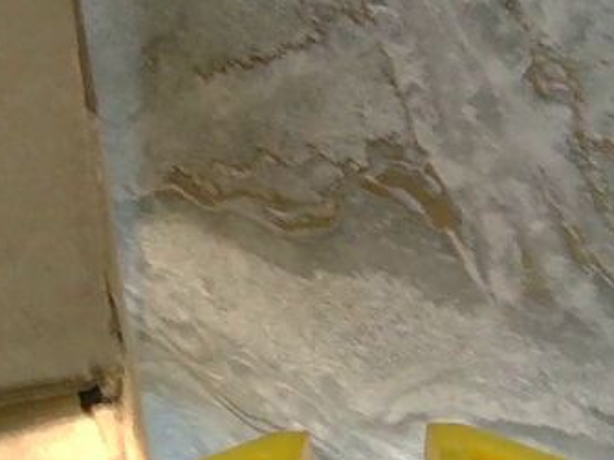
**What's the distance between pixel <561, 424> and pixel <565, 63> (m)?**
0.099

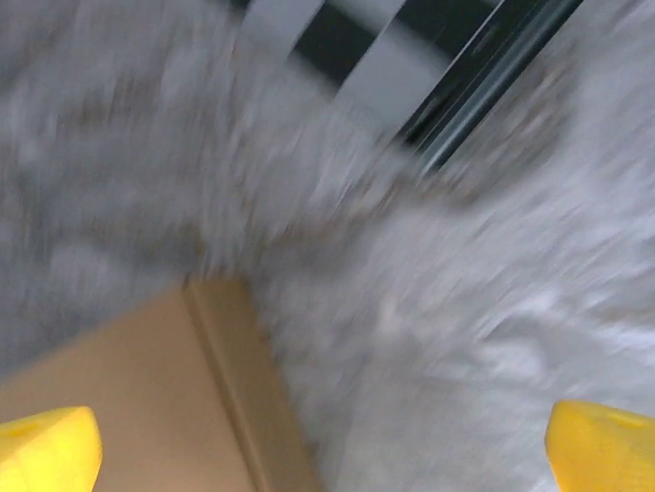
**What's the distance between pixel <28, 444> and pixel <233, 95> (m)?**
0.279

